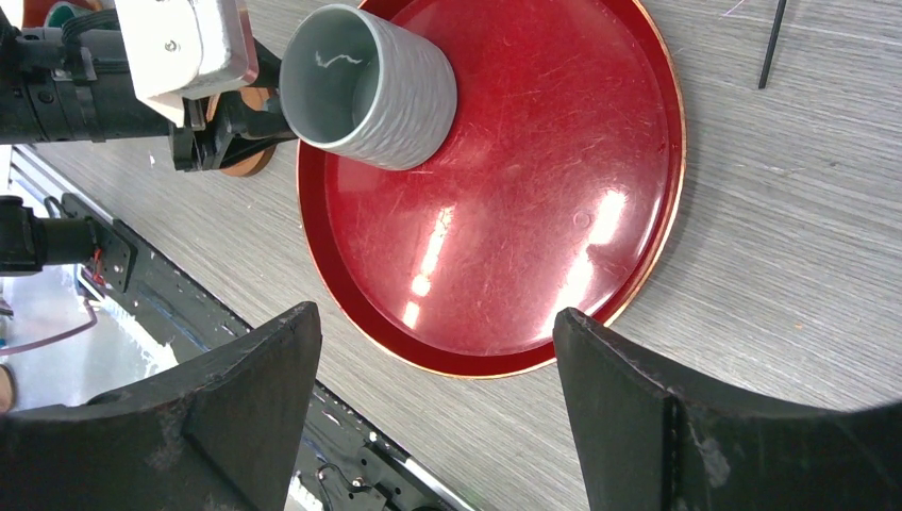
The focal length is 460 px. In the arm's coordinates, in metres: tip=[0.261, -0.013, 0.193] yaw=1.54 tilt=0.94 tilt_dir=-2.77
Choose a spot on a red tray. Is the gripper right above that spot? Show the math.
Red tray: pixel (496, 236)
Spot straight below the gripper: (568, 280)
Offset right in the image ≈ -0.053 m
Offset up in the image ≈ 0.029 m
Image right, in the arm's axes = (cos(yaw), sin(yaw)) = (cos(1.54), sin(1.54)) = (0.031, 1.000)
Image up, in the arm's axes = (-sin(yaw), cos(yaw)) = (-1.000, 0.031)
Move = offset right · image right + offset up · image up = -0.053 · (0.031, 1.000) + 0.029 · (-1.000, 0.031) = (-0.031, -0.052) m
Target = tip + move = (0.261, -0.013) + (-0.031, -0.052) = (0.230, -0.065) m
Distance to move = √((-0.031)² + (-0.052)²) = 0.061 m
Lined up (within 0.02 m)? 0.061 ≥ 0.02, so no
